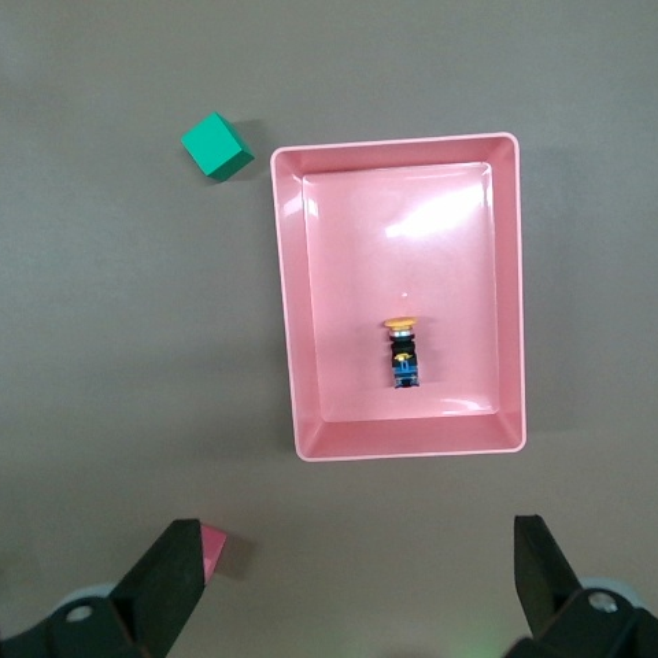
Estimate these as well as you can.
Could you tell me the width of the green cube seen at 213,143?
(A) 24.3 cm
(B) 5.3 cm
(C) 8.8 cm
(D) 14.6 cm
(B) 5.3 cm

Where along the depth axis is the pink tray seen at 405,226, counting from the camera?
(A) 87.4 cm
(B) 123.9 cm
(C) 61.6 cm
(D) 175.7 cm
(C) 61.6 cm

